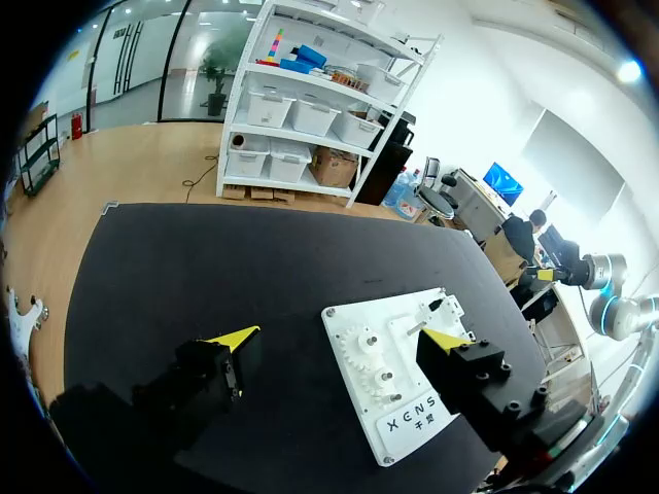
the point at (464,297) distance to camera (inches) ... 19
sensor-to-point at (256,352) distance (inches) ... 4
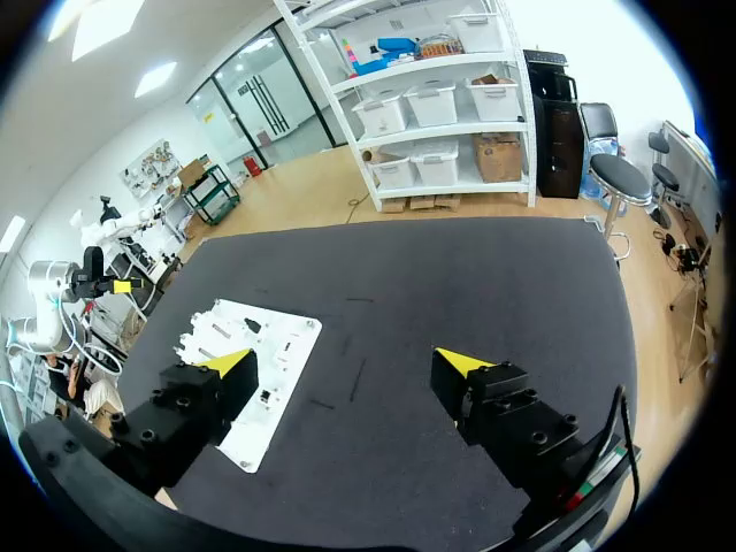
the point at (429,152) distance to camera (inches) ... 50
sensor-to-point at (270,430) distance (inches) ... 10
